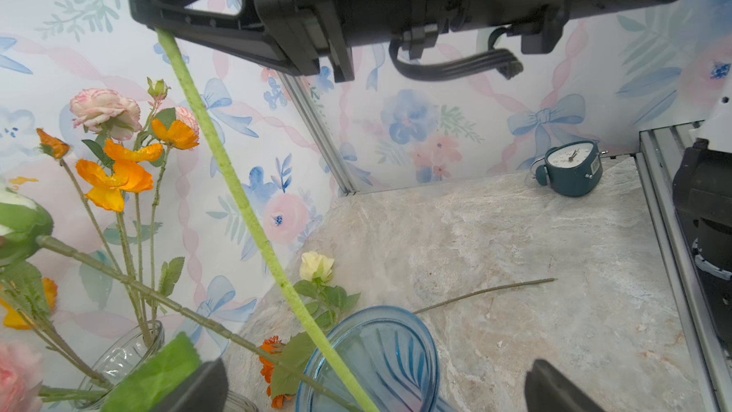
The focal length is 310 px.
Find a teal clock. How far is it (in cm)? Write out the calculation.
Location: (569, 165)
Opposite edges: (561, 146), (574, 196)
Size in the image = √((574 - 561)² + (196 - 146)²) = 52 px
Physical size ≈ 9.2 cm
Depth = focal length · physical size / size in the image = 310 · 9.2 / 52 = 54.8 cm
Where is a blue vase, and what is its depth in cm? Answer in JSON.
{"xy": [383, 342], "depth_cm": 23.7}
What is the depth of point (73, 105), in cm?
40.1
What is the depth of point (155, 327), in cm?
37.0
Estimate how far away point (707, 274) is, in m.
0.352
